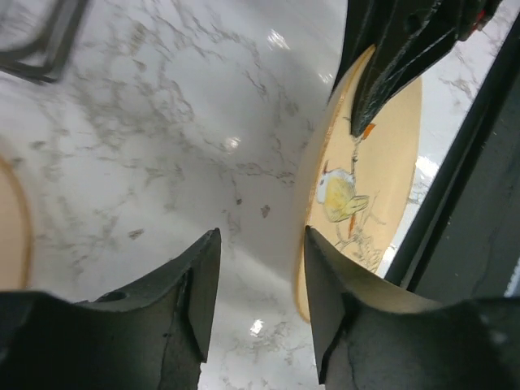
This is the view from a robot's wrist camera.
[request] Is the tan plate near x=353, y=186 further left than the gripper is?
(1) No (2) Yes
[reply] 1
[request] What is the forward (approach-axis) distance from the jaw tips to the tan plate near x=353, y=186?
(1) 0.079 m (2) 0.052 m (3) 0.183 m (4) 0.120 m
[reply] 1
